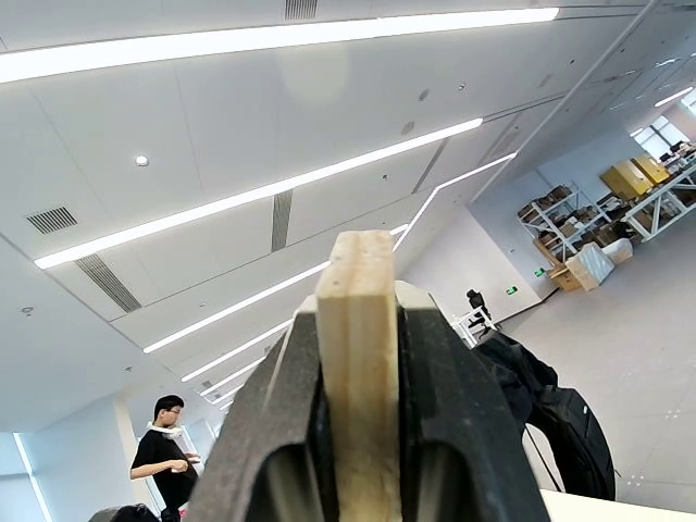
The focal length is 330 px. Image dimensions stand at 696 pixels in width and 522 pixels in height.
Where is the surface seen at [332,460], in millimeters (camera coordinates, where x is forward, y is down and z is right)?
(66, 37, -6)

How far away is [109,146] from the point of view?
1717 mm

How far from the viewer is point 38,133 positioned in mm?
1500

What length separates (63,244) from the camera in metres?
2.031

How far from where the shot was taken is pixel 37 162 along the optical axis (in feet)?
5.216

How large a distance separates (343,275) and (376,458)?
37mm

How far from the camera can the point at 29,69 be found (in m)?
1.268

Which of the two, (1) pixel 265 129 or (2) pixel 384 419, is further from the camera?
(1) pixel 265 129

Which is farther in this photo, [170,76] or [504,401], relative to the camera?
[170,76]

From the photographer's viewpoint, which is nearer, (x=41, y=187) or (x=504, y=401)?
(x=504, y=401)

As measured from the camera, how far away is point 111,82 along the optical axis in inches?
58.90

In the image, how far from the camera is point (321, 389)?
0.212 feet

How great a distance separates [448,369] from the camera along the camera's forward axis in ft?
0.205

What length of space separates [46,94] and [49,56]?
0.636 feet

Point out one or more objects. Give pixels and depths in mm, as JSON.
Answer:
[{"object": "wooden bar", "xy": [357, 358], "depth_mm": 62}]

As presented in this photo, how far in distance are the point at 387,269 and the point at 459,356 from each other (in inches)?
0.88

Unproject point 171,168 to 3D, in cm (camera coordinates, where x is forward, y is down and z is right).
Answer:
(201.1, -65.6, -116.2)
